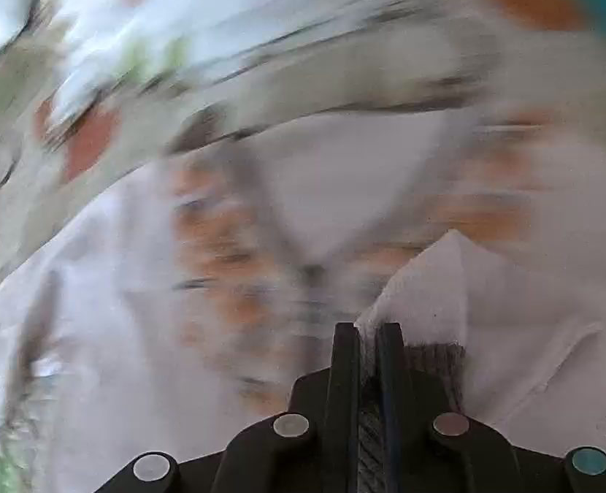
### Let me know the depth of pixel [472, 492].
Somewhere near 6.0 cm.

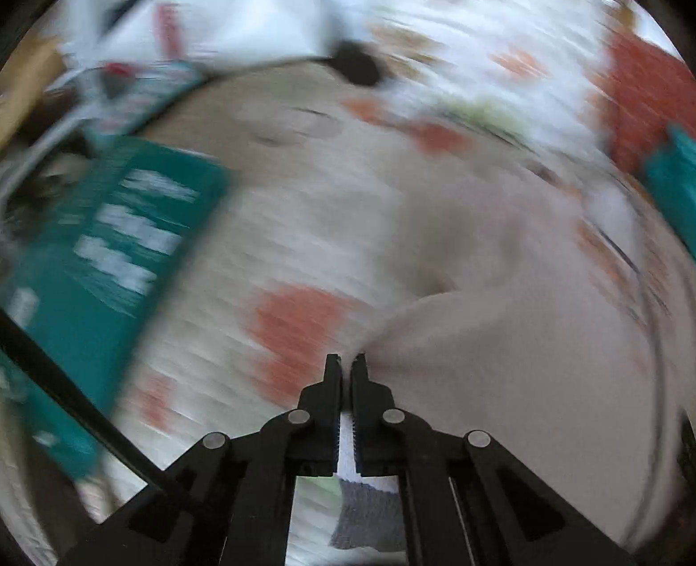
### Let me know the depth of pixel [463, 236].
Somewhere near 23.1 cm.

